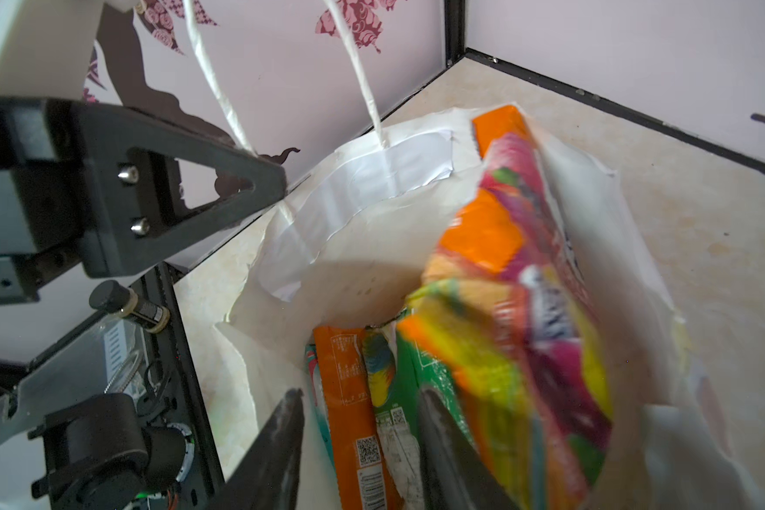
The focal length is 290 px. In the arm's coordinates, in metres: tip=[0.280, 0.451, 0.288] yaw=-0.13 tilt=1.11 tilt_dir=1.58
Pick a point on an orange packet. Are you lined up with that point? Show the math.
Orange packet: at (367, 491)
Where the gripper would land if it went straight down: (407, 435)
Error right in the image ≈ -0.032 m
Error up in the image ≈ -0.027 m
Image right, in the arm's axes = (cos(yaw), sin(yaw)) = (cos(-0.13), sin(-0.13)) = (0.992, -0.130)
Image up, in the arm's axes = (-sin(yaw), cos(yaw)) = (0.130, 0.992)
Move = error right × image right + error up × image up = -0.032 × (0.992, -0.130) + (-0.027) × (0.130, 0.992) = (-0.035, -0.023) m
Target = tip + move = (0.280, 0.451) + (-0.035, -0.023) = (0.245, 0.428) m
Length of the move = √((-0.035)² + (-0.023)²) = 0.042 m
Lined up (within 0.02 m)? 0.042 ≥ 0.02, so no
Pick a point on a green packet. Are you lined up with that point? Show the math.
Green packet: at (396, 393)
Where the gripper would land if it went straight down: (407, 435)
Error right in the image ≈ -0.005 m
Error up in the image ≈ 0.022 m
Image right, in the arm's axes = (cos(yaw), sin(yaw)) = (cos(-0.13), sin(-0.13)) = (0.992, -0.130)
Image up, in the arm's axes = (-sin(yaw), cos(yaw)) = (0.130, 0.992)
Move = error right × image right + error up × image up = -0.005 × (0.992, -0.130) + 0.022 × (0.130, 0.992) = (-0.002, 0.022) m
Target = tip + move = (0.280, 0.451) + (-0.002, 0.022) = (0.278, 0.473) m
Length of the move = √((-0.002)² + 0.022²) = 0.022 m
Lined up (within 0.02 m)? 0.022 ≥ 0.02, so no
